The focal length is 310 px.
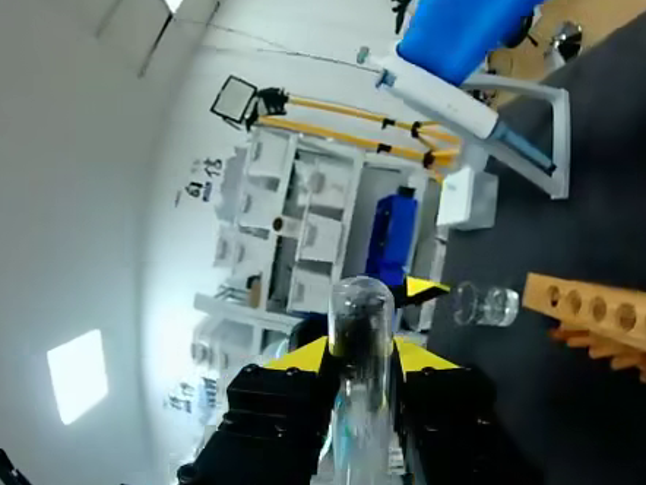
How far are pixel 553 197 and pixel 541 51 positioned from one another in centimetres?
182.6

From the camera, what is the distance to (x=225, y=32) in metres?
2.320

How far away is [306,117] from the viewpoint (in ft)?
7.466

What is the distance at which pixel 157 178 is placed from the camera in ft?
7.851

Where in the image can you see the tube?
(360, 444)

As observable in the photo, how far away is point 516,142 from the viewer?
0.243 metres

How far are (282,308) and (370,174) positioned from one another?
1217mm

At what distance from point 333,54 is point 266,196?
4.786 ft

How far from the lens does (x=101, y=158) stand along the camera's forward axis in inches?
65.09

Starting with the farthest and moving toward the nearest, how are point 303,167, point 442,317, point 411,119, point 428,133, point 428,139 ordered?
point 411,119
point 428,139
point 428,133
point 303,167
point 442,317

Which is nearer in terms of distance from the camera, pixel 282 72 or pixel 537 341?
pixel 537 341

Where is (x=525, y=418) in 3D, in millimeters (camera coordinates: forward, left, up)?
(294, -258, -241)

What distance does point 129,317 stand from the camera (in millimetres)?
2345

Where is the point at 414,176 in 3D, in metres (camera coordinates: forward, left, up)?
(1.903, -0.586, 0.431)

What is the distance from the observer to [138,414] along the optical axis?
7.987 feet

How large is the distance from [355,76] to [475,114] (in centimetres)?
243.4

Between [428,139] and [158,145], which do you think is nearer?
[428,139]

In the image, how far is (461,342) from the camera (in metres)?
0.542
